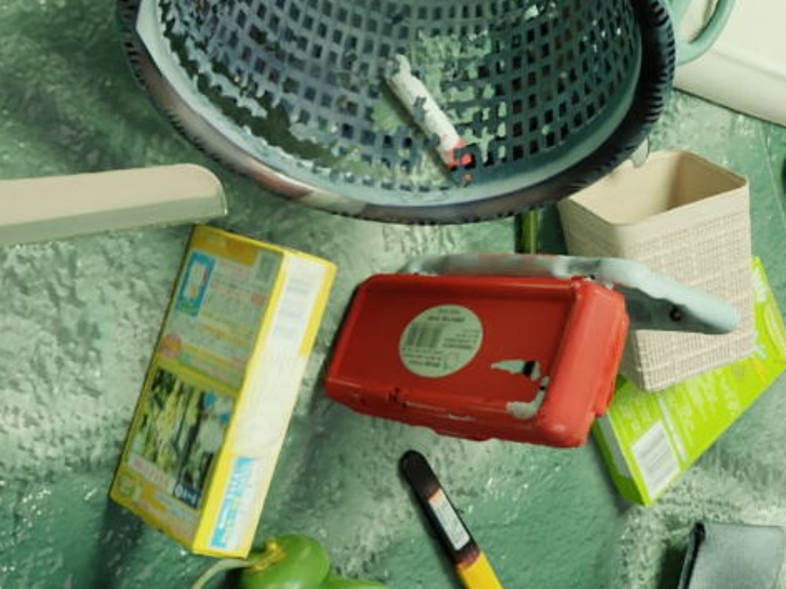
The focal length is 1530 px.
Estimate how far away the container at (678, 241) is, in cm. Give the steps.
Edges: (655, 152), (655, 390)
True size ≈ 13.8 cm
Size in pixels = 390 - 152 = 238 px
Distance from the camera = focal length × true size / size in pixels = 1530 × 13.8 / 238 = 88.7 cm
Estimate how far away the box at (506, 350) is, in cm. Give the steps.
Edges: (350, 298), (736, 327)
True size ≈ 19.1 cm
Size in pixels = √((736 - 350)² + (327 - 298)²) = 387 px
Distance from the camera = focal length × true size / size in pixels = 1530 × 19.1 / 387 = 75.5 cm
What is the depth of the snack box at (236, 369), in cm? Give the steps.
Edges: (267, 243), (173, 540)
True size ≈ 14.6 cm
Size in pixels = √((267 - 173)² + (540 - 243)²) = 312 px
Distance from the camera = focal length × true size / size in pixels = 1530 × 14.6 / 312 = 71.6 cm
